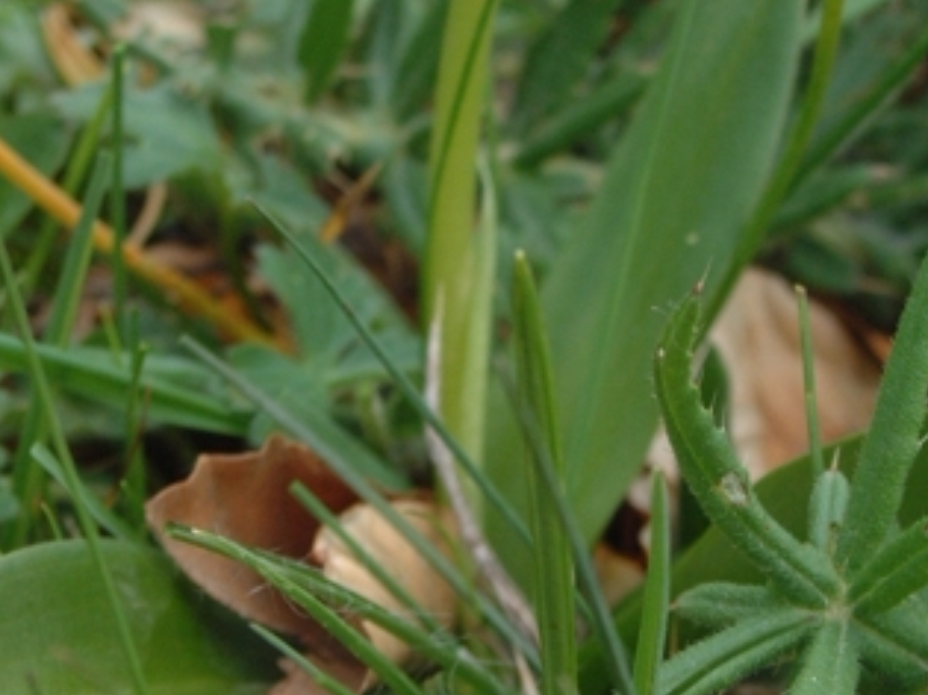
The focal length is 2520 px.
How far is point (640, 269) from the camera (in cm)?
27.2
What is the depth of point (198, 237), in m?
0.331
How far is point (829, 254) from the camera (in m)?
0.322
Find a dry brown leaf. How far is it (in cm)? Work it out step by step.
Pixel: (251, 522)
Edge pixels: (245, 616), (269, 437)
Size in pixels = sqrt((269 - 245)**2 + (616 - 437)**2) = 181 px
Actual size ~ 1.9 cm
Depth = focal length * actual size / size in pixels = 2520 * 1.9 / 181 = 26.5 cm
